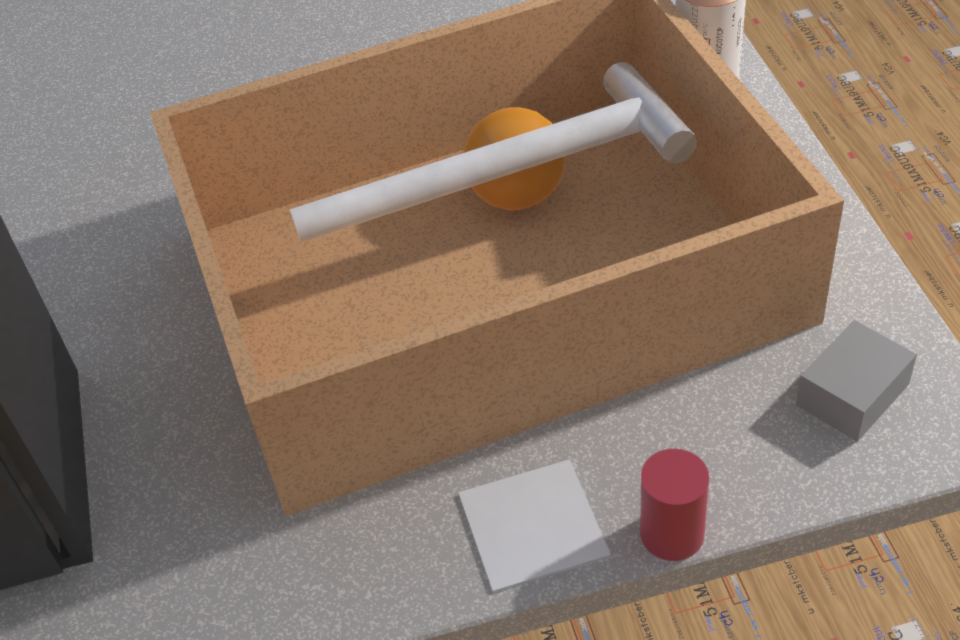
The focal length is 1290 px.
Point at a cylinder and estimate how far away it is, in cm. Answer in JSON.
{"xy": [673, 504], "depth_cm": 75.4}
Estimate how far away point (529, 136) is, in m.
0.941
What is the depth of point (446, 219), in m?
1.018
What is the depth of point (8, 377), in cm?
74.3
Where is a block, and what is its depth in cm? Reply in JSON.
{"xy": [855, 380], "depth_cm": 84.2}
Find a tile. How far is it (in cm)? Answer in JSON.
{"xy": [533, 525], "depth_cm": 82.3}
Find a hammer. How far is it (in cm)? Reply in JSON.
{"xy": [509, 157], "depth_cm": 93.5}
